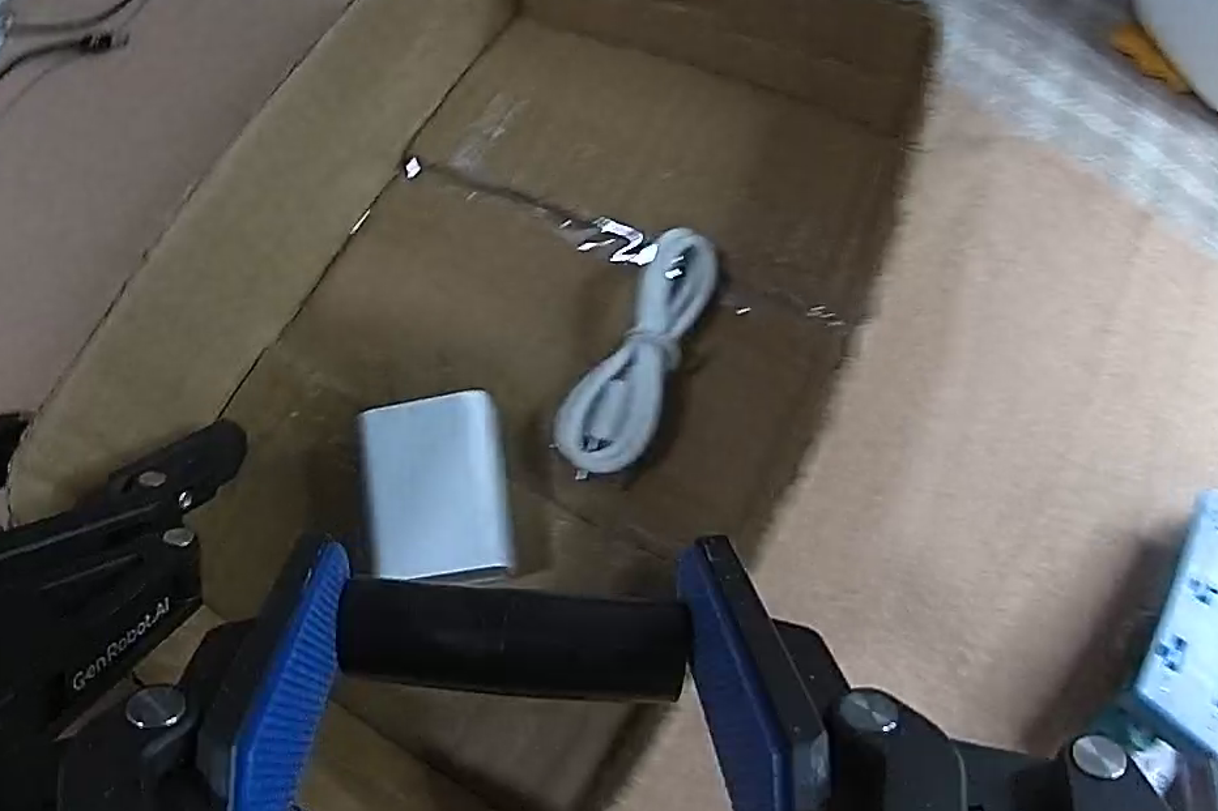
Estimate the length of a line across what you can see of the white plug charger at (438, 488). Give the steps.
Actual size ≈ 3.7 cm
Edge pixels: (360, 496), (506, 482)
Size in pixels = √((506 - 360)² + (496 - 482)²) = 147 px
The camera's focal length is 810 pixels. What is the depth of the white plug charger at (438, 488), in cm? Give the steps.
Distance = focal length · actual size / size in pixels = 810 · 3.7 / 147 = 20.4 cm
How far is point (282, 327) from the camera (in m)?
0.258
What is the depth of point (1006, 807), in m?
0.062
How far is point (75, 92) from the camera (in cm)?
34.2
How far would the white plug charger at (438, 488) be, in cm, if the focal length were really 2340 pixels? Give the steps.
Distance = focal length · actual size / size in pixels = 2340 · 3.7 / 147 = 58.9 cm
